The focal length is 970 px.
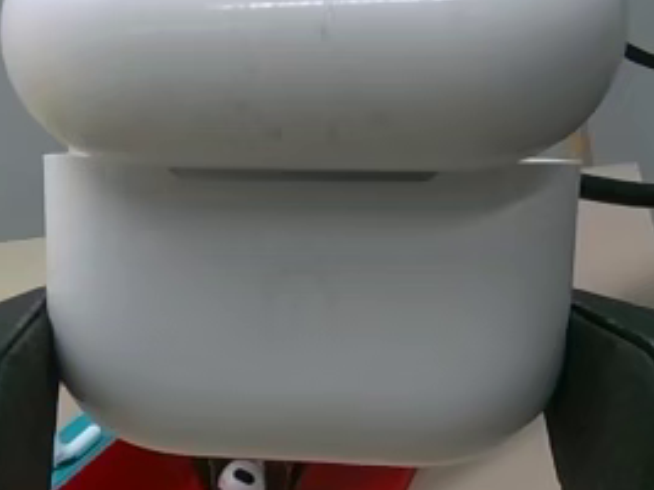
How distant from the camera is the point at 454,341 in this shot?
87 millimetres

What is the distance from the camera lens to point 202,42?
2.84 inches

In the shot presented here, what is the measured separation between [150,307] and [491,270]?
3.0cm

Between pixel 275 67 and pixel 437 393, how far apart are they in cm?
3.3

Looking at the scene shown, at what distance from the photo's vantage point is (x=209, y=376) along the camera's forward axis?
0.088m

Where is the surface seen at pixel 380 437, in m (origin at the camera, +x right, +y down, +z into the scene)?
(0.005, 0.018, 0.090)

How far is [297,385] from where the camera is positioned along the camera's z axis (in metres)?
0.088

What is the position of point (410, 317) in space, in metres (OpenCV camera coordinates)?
(0.007, 0.006, 0.087)

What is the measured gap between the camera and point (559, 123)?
78mm

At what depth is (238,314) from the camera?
0.283 ft

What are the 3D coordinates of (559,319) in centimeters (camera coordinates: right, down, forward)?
(2.0, 0.7, 8.8)

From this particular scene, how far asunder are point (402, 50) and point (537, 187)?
0.063 feet

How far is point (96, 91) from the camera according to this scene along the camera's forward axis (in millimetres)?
74

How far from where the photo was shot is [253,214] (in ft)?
0.279

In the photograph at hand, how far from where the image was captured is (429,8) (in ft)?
0.234

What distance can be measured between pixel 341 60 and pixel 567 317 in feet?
0.107

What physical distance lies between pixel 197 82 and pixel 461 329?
32 millimetres

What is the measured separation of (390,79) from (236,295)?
0.024 m
